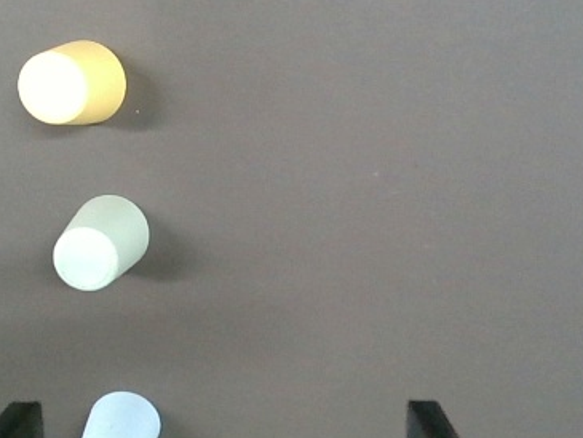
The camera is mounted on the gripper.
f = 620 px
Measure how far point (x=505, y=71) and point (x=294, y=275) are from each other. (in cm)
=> Straight line: 27 cm.
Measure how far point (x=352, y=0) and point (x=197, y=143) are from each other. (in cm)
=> Straight line: 19 cm.
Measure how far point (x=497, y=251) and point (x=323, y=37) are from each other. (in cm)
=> Straight line: 27 cm.
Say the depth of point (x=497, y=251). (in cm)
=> 61 cm, roughly.
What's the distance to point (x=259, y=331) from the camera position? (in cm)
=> Around 63 cm.
